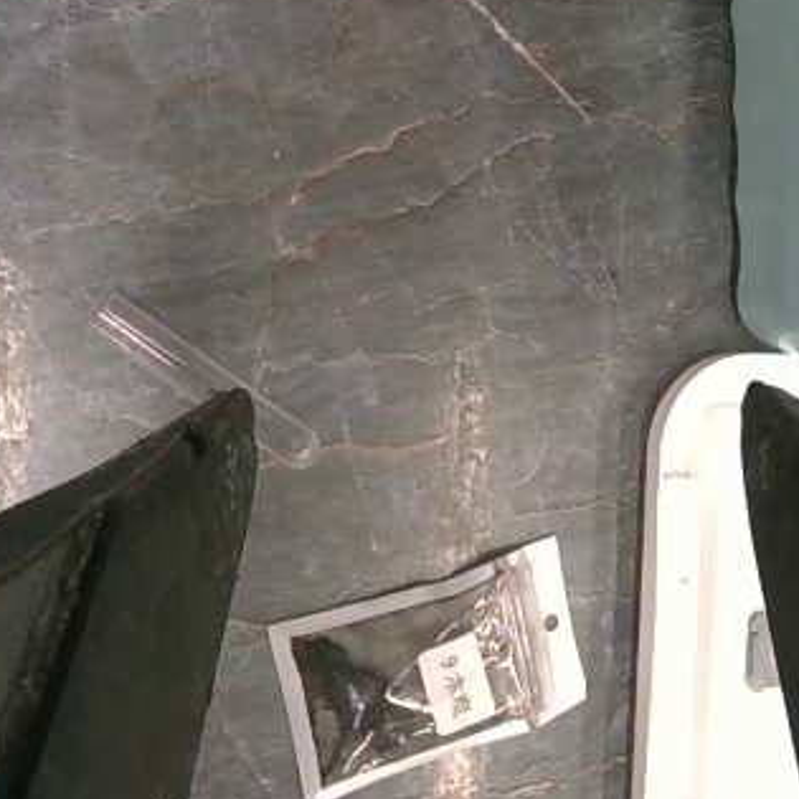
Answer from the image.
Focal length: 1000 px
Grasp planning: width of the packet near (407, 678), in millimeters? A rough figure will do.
56 mm.
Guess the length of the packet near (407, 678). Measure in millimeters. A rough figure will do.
95 mm.
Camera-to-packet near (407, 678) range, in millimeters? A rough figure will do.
315 mm.
